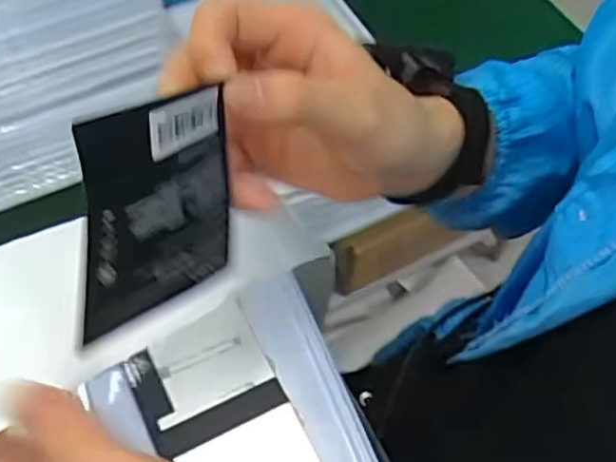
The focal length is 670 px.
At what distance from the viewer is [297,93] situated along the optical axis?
25.7cm

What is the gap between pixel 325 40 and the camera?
0.285m

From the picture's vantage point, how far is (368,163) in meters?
0.293

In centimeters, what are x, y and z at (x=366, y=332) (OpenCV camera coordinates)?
(10.7, 18.6, 124.2)

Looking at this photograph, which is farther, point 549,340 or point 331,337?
point 331,337

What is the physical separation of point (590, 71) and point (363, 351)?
0.856 meters

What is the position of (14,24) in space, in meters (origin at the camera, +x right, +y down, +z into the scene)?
(-0.188, -0.132, 0.422)

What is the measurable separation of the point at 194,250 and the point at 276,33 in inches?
3.82

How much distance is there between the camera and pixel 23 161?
0.519 m

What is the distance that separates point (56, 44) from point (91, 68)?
1.41 inches

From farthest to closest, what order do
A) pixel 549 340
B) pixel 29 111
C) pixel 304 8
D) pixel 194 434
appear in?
pixel 29 111
pixel 194 434
pixel 549 340
pixel 304 8

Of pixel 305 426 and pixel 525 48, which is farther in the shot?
pixel 525 48

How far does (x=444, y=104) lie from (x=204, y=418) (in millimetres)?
250

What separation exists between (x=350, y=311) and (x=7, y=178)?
0.801m

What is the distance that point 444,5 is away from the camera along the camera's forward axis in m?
1.224

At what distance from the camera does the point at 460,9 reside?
4.099 ft

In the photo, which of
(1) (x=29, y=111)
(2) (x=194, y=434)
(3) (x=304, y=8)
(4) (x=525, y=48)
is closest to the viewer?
(3) (x=304, y=8)

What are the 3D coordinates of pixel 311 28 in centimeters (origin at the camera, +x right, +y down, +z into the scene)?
(0.1, -8.6, 28.4)

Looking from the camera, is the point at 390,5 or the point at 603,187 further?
the point at 390,5

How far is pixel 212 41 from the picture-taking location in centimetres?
24.9

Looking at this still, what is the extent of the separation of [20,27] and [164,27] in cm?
10.4

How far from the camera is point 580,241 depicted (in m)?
0.315

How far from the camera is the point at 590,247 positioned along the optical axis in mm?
308
